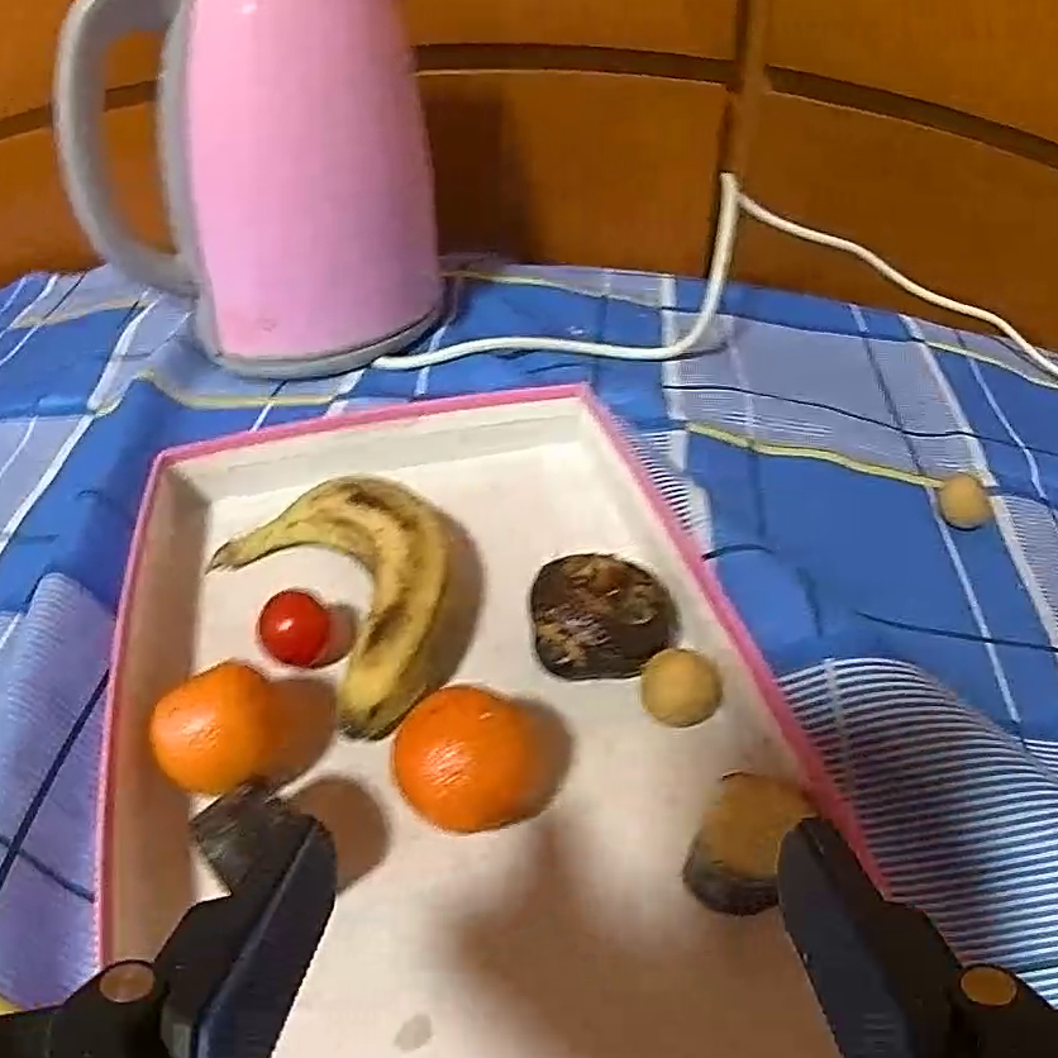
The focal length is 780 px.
Determine the physical width of the dark wrinkled fruit at pixel (x=599, y=611).
Answer:
Around 1.8in across.
Work out how far the banana at pixel (x=373, y=520) is from the camera's viewpoint.
Answer:
The banana at pixel (x=373, y=520) sits about 10.5in away.
Tell me: the dark wrinkled fruit at pixel (x=599, y=611) or the pink electric kettle at pixel (x=296, y=172), which is nearer the camera?
Answer:
It's the dark wrinkled fruit.
Teleop here, how wide is the small yellow-green fruit at pixel (x=676, y=686) so I can set the jaws?
Answer:
Probably around 1.0in.
